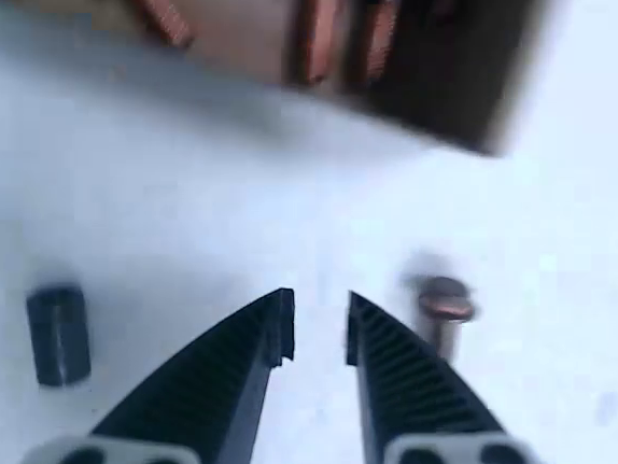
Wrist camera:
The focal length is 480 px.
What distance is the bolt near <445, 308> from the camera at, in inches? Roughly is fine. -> 6in.
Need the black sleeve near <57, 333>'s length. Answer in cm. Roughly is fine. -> 3cm.
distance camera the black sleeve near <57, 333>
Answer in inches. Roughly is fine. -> 6in.
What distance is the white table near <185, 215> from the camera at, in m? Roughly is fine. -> 0.17m.
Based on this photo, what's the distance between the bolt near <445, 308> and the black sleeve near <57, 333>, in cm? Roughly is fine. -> 13cm.
